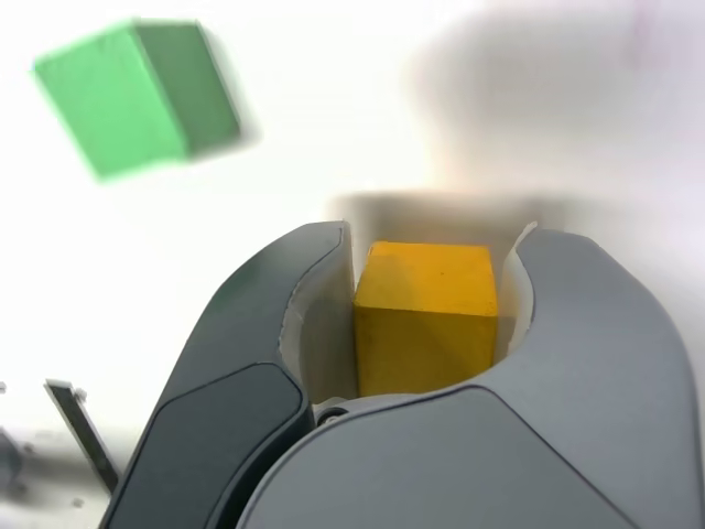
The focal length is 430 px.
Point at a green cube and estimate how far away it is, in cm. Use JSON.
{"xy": [140, 98], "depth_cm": 12.8}
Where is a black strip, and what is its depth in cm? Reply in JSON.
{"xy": [60, 391], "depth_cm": 28.2}
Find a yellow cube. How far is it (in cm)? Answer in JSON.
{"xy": [424, 297], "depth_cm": 12.2}
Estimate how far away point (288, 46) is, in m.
0.15
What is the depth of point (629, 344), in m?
0.07
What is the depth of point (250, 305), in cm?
8.8
